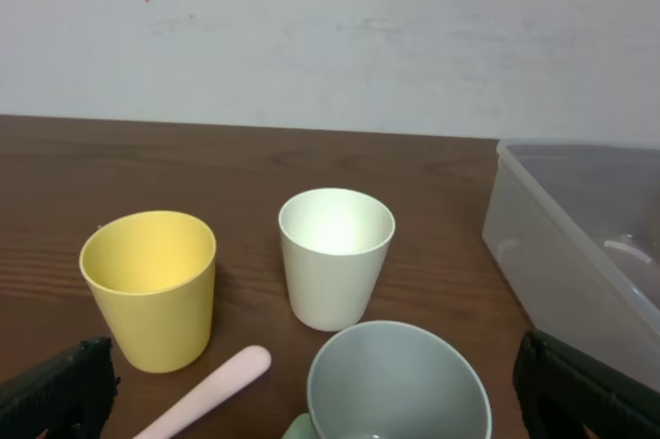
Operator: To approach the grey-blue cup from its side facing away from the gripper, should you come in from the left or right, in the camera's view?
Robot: right
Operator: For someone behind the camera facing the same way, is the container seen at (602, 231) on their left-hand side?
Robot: no
